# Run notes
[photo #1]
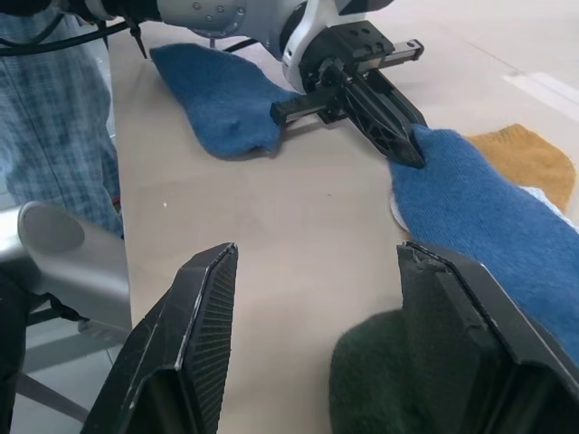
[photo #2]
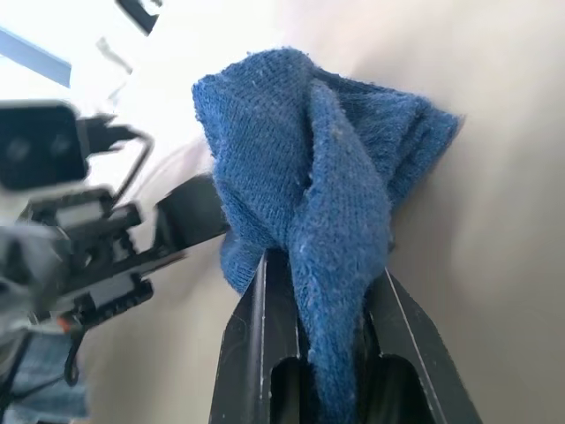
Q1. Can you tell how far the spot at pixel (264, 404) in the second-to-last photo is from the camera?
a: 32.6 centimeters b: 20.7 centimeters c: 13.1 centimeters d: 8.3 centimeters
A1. c

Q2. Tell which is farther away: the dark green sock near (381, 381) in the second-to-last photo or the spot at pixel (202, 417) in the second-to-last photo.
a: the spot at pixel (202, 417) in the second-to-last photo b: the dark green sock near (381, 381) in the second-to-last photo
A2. b

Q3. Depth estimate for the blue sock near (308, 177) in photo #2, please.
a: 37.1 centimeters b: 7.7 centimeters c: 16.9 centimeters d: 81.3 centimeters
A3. b

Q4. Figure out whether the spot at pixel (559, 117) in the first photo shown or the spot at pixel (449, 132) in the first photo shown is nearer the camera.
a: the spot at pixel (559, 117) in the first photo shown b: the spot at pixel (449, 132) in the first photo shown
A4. b

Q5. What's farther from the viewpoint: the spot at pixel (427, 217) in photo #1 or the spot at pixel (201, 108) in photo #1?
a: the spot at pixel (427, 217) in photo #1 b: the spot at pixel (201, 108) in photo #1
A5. b

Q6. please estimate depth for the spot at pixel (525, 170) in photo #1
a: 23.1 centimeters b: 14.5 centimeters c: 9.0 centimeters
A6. a

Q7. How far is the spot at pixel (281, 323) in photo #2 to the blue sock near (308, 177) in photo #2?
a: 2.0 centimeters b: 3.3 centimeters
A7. b

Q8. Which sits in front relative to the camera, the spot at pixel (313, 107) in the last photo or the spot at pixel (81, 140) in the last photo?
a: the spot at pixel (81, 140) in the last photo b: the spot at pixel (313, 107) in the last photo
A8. b

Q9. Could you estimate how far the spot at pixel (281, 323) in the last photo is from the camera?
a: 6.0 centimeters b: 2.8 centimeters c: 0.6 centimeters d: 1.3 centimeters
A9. a

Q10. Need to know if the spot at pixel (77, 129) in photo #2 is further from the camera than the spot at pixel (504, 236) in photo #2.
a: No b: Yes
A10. b

